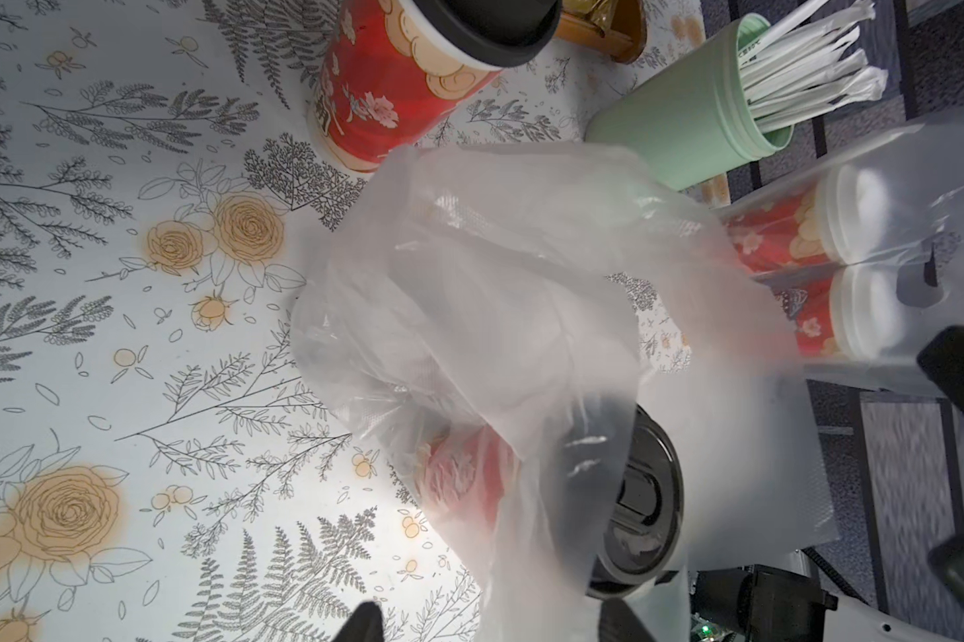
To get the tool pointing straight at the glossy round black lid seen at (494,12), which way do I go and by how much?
right 0.2 inches, then up 4.9 inches
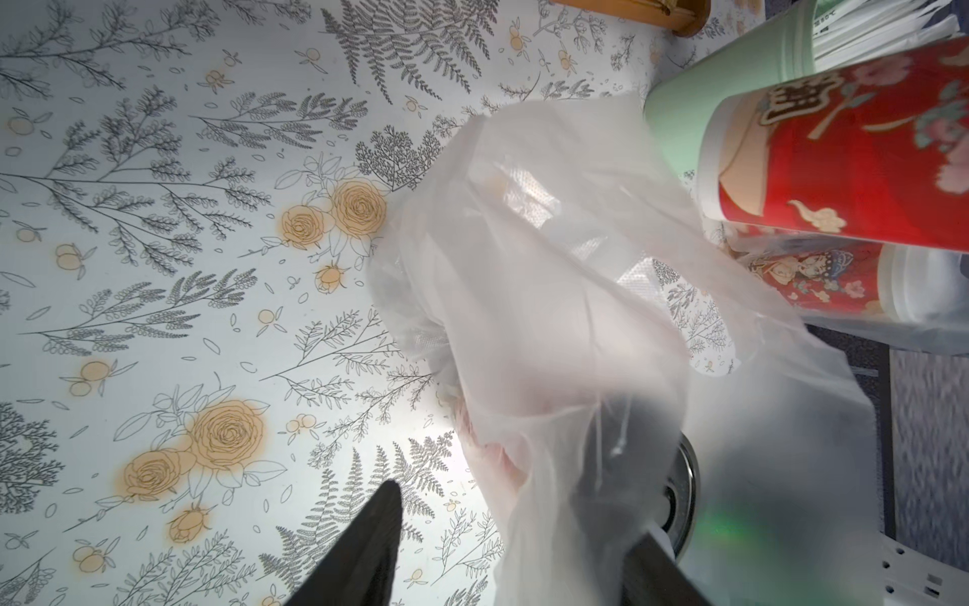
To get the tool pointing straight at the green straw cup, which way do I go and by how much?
right 9.5 inches, then up 5.2 inches
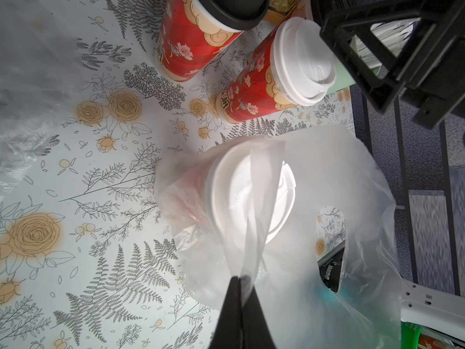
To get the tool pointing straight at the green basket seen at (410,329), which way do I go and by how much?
right 11.7 inches, then down 11.4 inches
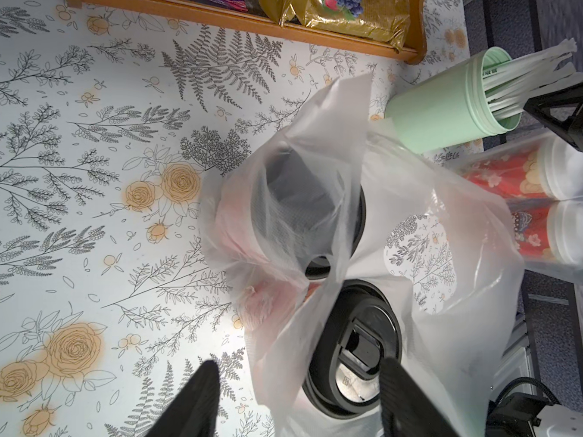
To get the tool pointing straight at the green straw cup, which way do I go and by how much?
right 7.9 inches, then up 0.5 inches
